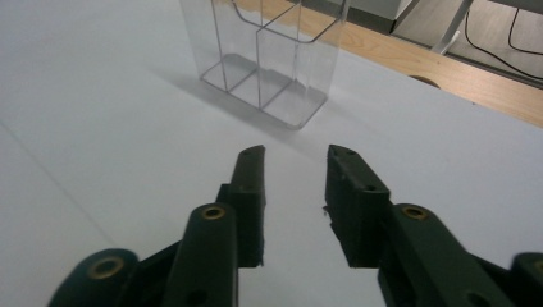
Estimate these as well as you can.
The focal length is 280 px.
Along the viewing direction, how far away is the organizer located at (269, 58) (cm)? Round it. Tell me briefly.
The organizer located at (269, 58) lies at roughly 21 cm from the camera.
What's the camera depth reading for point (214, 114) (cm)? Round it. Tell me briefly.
The z-distance from the camera to point (214, 114) is 26 cm.
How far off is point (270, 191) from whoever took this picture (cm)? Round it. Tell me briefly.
From the lens, point (270, 191) is about 21 cm away.
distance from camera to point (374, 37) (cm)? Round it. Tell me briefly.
Looking through the camera, point (374, 37) is about 38 cm away.
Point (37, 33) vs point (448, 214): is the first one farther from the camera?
yes
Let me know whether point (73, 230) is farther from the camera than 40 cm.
no
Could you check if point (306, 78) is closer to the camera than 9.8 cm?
no
